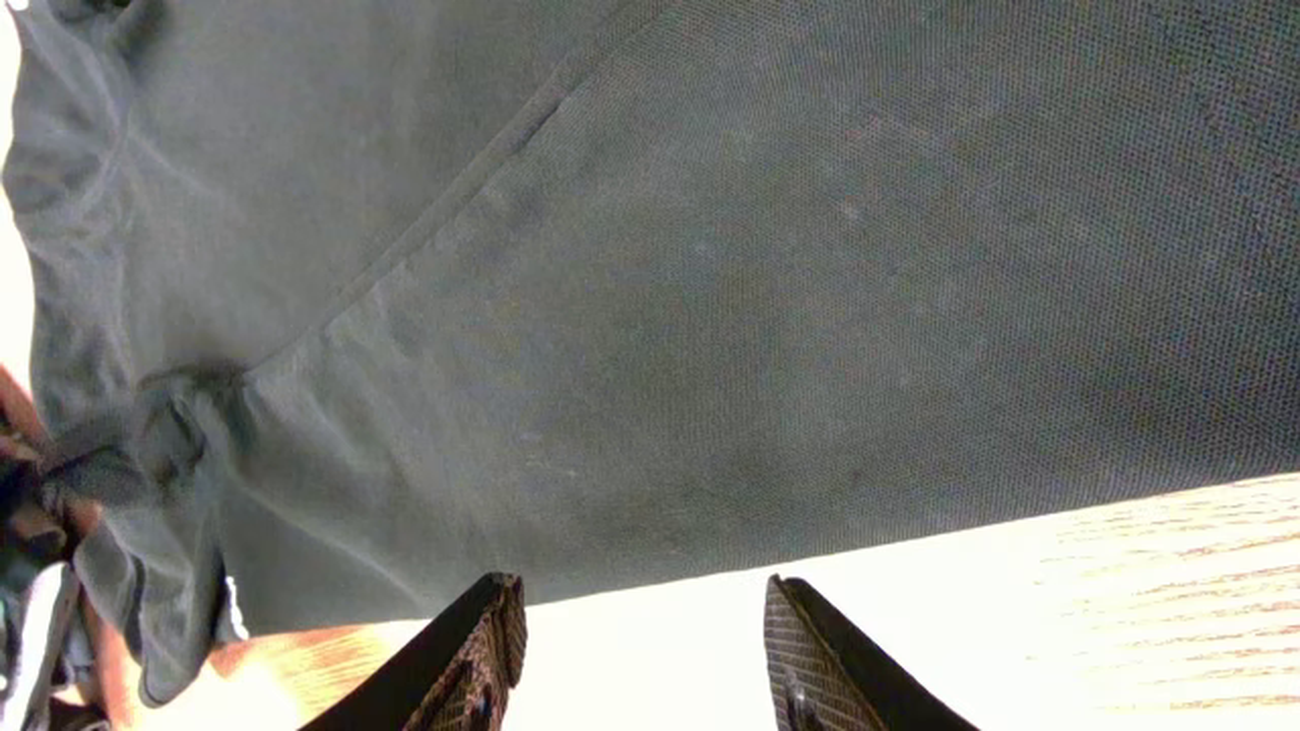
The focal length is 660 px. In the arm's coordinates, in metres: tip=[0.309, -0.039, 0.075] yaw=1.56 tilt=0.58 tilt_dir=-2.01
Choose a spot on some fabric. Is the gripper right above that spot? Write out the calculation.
Fabric: pixel (612, 295)
Spot straight below the gripper: (819, 441)
Gap right in the image ≈ -0.063 m
Gap up in the image ≈ 0.033 m
Image right, in the arm's axes = (cos(yaw), sin(yaw)) = (cos(1.56), sin(1.56)) = (0.011, 1.000)
Image up, in the arm's axes = (-sin(yaw), cos(yaw)) = (-1.000, 0.011)
Move = gap right · image right + gap up · image up = -0.063 · (0.011, 1.000) + 0.033 · (-1.000, 0.011) = (-0.034, -0.063) m
Goal = tip + move = (0.309, -0.039) + (-0.034, -0.063) = (0.275, -0.102) m
Distance to move = √((-0.034)² + (-0.063)²) = 0.072 m
Lined up (within 0.02 m)? 0.072 ≥ 0.02, so no
